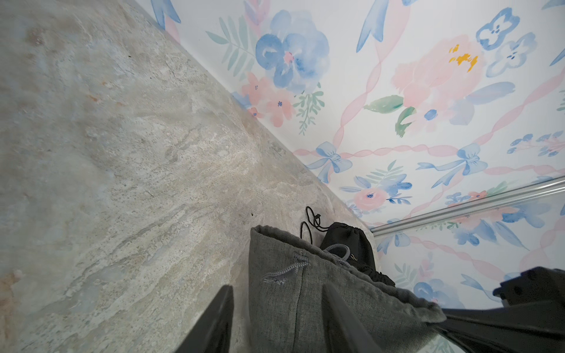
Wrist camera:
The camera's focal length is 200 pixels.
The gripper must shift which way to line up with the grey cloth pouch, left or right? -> right
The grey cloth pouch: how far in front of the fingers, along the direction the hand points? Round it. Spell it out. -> three centimetres
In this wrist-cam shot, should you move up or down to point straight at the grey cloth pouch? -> down
